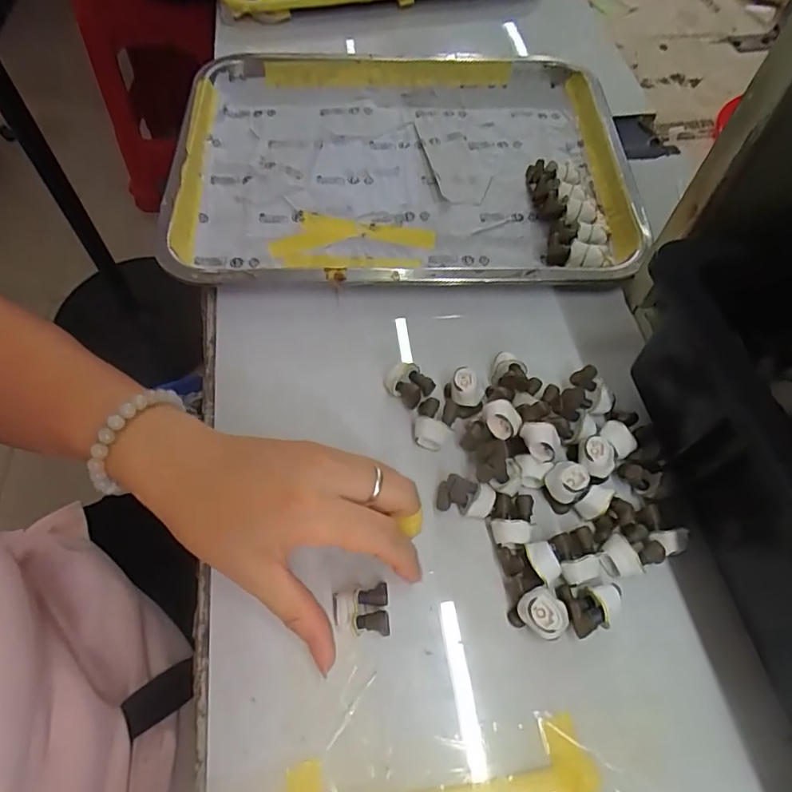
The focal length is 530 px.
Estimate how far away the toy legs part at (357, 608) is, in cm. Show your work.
Edge pixels: (332, 608), (388, 608)
Actual size: about 2.8 cm
Size in the image = 388 - 332 = 56 px
Depth = focal length * actual size / size in the image = 530 * 2.8 / 56 = 26.5 cm
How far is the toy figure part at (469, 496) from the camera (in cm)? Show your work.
Edge pixels: (436, 490), (495, 502)
Actual size: about 3.3 cm
Size in the image = sqrt((495 - 436)^2 + (502 - 490)^2) = 60 px
Depth = focal length * actual size / size in the image = 530 * 3.3 / 60 = 29.1 cm
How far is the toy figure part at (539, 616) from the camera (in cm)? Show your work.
Edge pixels: (519, 599), (569, 626)
Actual size: about 2.8 cm
Size in the image = sqrt((569 - 519)^2 + (626 - 599)^2) = 57 px
Depth = focal length * actual size / size in the image = 530 * 2.8 / 57 = 26.0 cm
